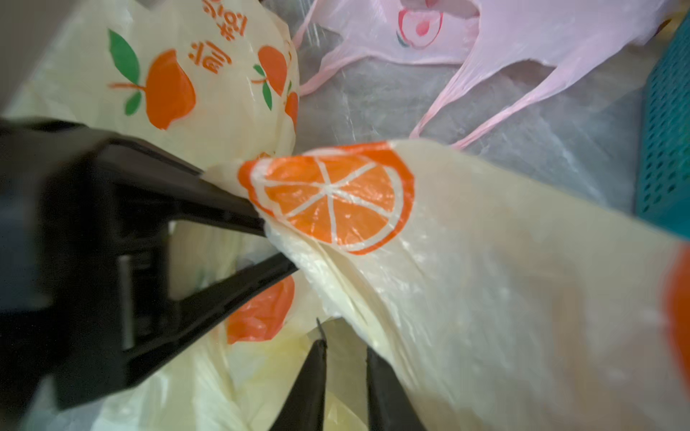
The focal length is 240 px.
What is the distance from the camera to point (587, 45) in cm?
19.6

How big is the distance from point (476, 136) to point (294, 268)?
0.738 feet

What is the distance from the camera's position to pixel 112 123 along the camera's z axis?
0.488ft

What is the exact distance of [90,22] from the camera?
13.4 centimetres

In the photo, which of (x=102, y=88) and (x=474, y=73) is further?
(x=474, y=73)

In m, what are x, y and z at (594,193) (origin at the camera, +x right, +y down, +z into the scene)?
(0.235, -0.019, 0.225)

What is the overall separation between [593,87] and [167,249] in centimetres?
41.5

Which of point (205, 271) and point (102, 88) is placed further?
point (102, 88)

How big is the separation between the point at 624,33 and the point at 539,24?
58 millimetres

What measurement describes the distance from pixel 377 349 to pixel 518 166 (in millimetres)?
251

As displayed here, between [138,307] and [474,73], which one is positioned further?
[474,73]

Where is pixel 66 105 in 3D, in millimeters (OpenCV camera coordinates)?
(-151, -56, 131)

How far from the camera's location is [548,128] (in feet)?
0.852

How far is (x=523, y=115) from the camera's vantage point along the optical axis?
27.1 cm

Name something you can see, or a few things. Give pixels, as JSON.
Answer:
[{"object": "cream bag", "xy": [486, 261]}]

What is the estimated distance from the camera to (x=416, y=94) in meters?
0.306

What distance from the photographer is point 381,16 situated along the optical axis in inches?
12.53

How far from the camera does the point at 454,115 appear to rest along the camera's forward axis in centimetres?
28.4
